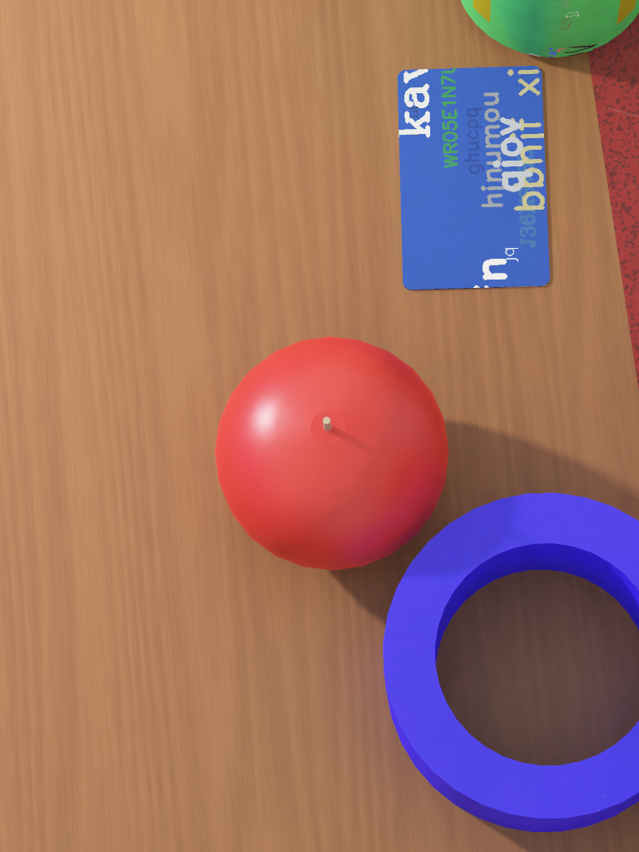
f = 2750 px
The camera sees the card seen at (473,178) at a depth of 1019 mm.
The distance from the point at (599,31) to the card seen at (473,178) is 71 mm.
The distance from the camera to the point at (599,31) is 1008 mm.
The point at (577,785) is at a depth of 917 mm.
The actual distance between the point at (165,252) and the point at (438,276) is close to 102 mm.
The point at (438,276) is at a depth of 1011 mm.
